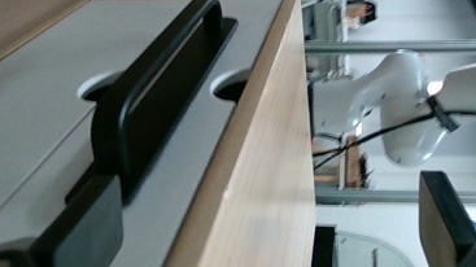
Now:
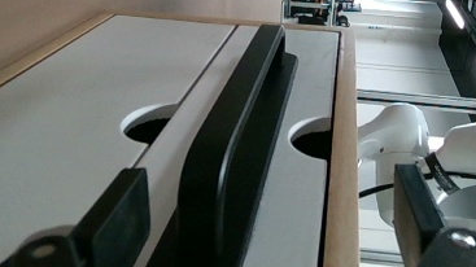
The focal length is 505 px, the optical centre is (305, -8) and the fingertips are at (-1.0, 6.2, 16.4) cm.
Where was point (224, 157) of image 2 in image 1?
[124, 103]
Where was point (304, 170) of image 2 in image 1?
[214, 111]
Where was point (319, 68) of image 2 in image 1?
[256, 27]
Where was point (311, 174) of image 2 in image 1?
[219, 113]
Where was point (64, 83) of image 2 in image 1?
[38, 62]
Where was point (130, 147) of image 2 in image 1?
[82, 107]
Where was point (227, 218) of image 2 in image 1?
[132, 148]
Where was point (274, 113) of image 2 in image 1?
[203, 69]
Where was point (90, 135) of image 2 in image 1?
[52, 101]
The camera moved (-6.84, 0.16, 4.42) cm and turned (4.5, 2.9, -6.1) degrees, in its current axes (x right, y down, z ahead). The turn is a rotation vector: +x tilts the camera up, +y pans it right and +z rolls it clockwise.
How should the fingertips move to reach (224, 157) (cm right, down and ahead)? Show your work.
In image 1: (124, 103)
Lens distortion: small
Without the rotation = (124, 103) rotated by (-4.5, -2.9, 6.1) degrees = (77, 126)
Shift in x = 77 - 224 = -147 px
Pixels from centre = 77 - 305 = -228 px
Depth = (focal length * move right - pixels from centre * move ahead) / shift = (505 * (-6.84) - (-228) * 4.42) / (-147) = (-3454.2 - (-1007.76)) / (-147) = -2446.44 / (-147) = 16.6 cm
Right of the camera = (x - centre x) * depth / focal length = (224 - 305) * 16.6 / 505 = -2.7 cm
Down from the camera = (y - centre y) * depth / focal length = (157 - (-8)) * 16.6 / 505 = 5.4 cm
From the fingertips = (right, down, depth) - fingertips = (-2.7, 5.4, 16.6) - (-1.0, 6.2, 16.4) = (-1.7, -0.8, 0.2) cm
Between the fingers? yes
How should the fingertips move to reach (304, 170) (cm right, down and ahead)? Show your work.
In image 1: (214, 111)
Lens distortion: small
Without the rotation = (214, 111) rotated by (-4.5, -2.9, 6.1) degrees = (170, 143)
Shift in x = 170 - 304 = -134 px
Pixels from centre = 170 - 305 = -135 px
Depth = (focal length * move right - pixels from centre * move ahead) / shift = (505 * (-6.84) - (-135) * 4.42) / (-134) = (-3454.2 - (-596.7)) / (-134) = -2857.5 / (-134) = 21.3 cm
Right of the camera = (x - centre x) * depth / focal length = (304 - 305) * 21.3 / 505 = 0.0 cm
Down from the camera = (y - centre y) * depth / focal length = (170 - (-8)) * 21.3 / 505 = 7.5 cm
From the fingertips = (right, down, depth) - fingertips = (0.0, 7.5, 21.3) - (-1.0, 6.2, 16.4) = (1.0, 1.3, 4.9) cm
Between the fingers? no
